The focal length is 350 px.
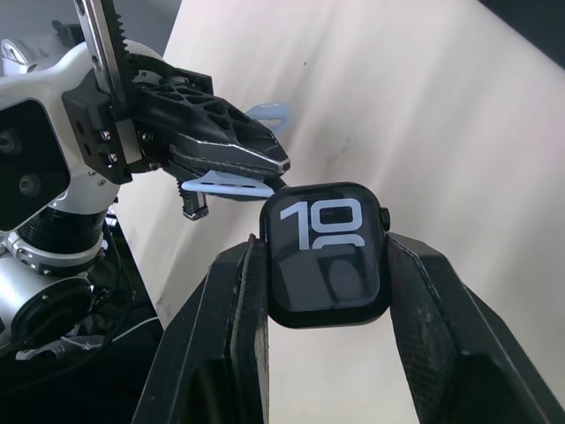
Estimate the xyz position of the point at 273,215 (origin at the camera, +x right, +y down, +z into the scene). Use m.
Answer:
(-0.003, 0.002, 0.099)

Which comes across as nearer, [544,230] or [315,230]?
[315,230]

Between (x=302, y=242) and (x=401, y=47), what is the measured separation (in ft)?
0.512

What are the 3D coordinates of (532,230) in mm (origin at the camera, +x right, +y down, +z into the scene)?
(91, 8, 127)

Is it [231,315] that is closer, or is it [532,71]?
[231,315]

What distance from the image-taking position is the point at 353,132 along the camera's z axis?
8.22 inches

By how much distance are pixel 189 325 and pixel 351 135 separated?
0.170 meters

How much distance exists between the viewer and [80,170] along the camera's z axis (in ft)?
0.527

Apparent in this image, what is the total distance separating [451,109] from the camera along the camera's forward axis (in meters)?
0.164

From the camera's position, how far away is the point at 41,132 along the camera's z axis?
0.461 ft

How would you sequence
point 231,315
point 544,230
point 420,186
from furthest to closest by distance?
point 420,186
point 544,230
point 231,315

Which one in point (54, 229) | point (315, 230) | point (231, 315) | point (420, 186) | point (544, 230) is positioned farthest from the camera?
point (54, 229)

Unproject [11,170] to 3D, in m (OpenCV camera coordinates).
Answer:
(-0.108, -0.016, 0.135)

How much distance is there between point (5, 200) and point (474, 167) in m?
0.193

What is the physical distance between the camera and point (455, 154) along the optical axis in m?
0.157

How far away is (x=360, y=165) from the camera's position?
19.8 centimetres

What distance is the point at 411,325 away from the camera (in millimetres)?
76

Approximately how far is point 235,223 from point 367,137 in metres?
0.131

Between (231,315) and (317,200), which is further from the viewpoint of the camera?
(317,200)

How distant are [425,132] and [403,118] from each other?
0.053 feet

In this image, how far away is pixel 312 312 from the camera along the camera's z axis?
87mm

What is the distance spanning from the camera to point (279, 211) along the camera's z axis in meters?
0.099

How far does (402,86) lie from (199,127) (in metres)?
0.122
